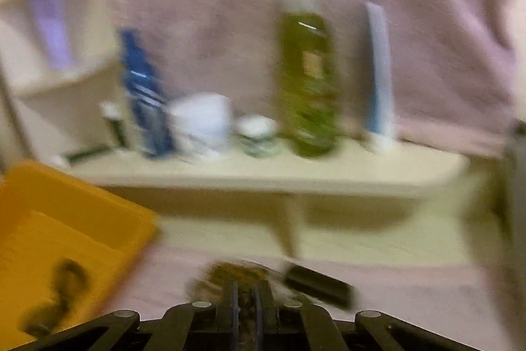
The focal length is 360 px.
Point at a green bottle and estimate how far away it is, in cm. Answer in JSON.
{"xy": [310, 92], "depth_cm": 30.0}
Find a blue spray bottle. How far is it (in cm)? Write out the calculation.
Position in the image: (141, 81)
Edges: (128, 96), (161, 88)
Span in the image = sqrt((161 - 128)^2 + (96 - 88)^2) = 34 px
Physical span: about 3.7 cm
Depth = focal length * physical span / span in the image = 360 * 3.7 / 34 = 39.2 cm
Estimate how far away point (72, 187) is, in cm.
41.2
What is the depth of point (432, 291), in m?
0.29
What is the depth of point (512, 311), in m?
0.24
